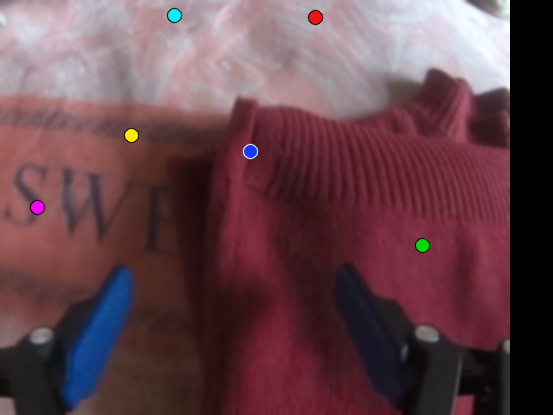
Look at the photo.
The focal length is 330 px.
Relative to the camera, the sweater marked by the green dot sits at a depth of 6 inches.
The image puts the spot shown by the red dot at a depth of 10 inches.
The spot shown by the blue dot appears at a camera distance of 6 inches.
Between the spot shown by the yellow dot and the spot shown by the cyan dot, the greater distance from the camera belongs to the spot shown by the cyan dot.
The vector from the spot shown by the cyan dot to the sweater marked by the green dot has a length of 10 inches.
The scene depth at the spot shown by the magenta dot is 6 inches.
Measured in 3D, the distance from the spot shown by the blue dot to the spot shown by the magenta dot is 5 inches.
